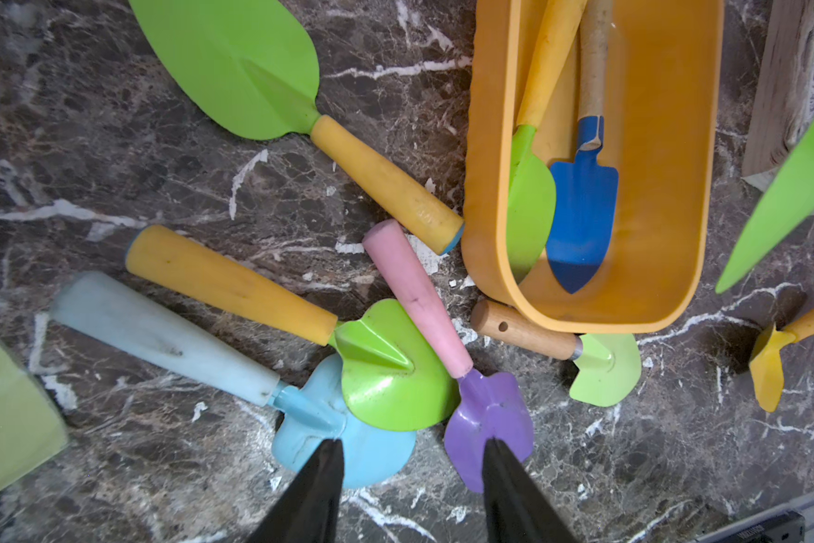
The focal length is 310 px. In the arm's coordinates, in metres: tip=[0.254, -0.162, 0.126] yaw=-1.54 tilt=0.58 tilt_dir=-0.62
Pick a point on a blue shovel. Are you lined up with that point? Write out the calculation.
Blue shovel: pixel (98, 307)
Going straight down, the gripper lands at: (355, 372)
Gap right in the picture ≈ -0.116 m
Gap up in the picture ≈ 0.038 m
Picture right, in the arm's axes = (cos(yaw), sin(yaw)) = (cos(-1.54), sin(-1.54)) = (0.031, -1.000)
Picture up, in the arm's axes = (-sin(yaw), cos(yaw)) = (1.000, 0.031)
Move = gap right * picture right + gap up * picture up = -0.116 * (0.031, -1.000) + 0.038 * (1.000, 0.031) = (0.034, 0.117) m
Goal = tip + move = (0.254, -0.162) + (0.034, 0.117) = (0.288, -0.045) m
Distance to move = sqrt(0.034^2 + 0.117^2) = 0.122 m
Lined up (within 0.02 m)? 0.122 >= 0.02, so no
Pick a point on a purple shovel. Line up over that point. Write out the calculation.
Purple shovel: pixel (492, 412)
Going straight down, the gripper lands at: (355, 372)
Gap right in the picture ≈ 0.092 m
Gap up in the picture ≈ -0.036 m
Picture right, in the arm's axes = (cos(yaw), sin(yaw)) = (cos(-1.54), sin(-1.54)) = (0.031, -1.000)
Picture up, in the arm's axes = (-sin(yaw), cos(yaw)) = (1.000, 0.031)
Move = gap right * picture right + gap up * picture up = 0.092 * (0.031, -1.000) + (-0.036) * (1.000, 0.031) = (-0.033, -0.093) m
Goal = tip + move = (0.254, -0.162) + (-0.033, -0.093) = (0.221, -0.255) m
Distance to move = sqrt((-0.033)^2 + (-0.093)^2) = 0.099 m
Already lined up (within 0.02 m)? 0.099 >= 0.02, so no
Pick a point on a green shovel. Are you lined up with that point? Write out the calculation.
Green shovel: pixel (234, 49)
Going straight down, the gripper lands at: (355, 372)
Gap right in the picture ≈ -0.060 m
Gap up in the picture ≈ 0.164 m
Picture right, in the arm's axes = (cos(yaw), sin(yaw)) = (cos(-1.54), sin(-1.54)) = (0.031, -1.000)
Picture up, in the arm's axes = (-sin(yaw), cos(yaw)) = (1.000, 0.031)
Move = gap right * picture right + gap up * picture up = -0.060 * (0.031, -1.000) + 0.164 * (1.000, 0.031) = (0.162, 0.065) m
Goal = tip + move = (0.254, -0.162) + (0.162, 0.065) = (0.416, -0.097) m
Distance to move = sqrt(0.162^2 + 0.065^2) = 0.175 m
Lined up (within 0.02 m)? 0.175 >= 0.02, so no
